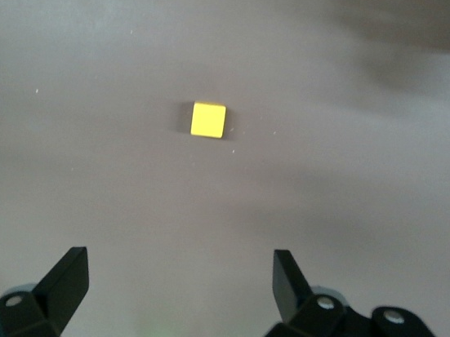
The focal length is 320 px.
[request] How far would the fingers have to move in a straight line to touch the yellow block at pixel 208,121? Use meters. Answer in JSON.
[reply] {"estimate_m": 0.352}
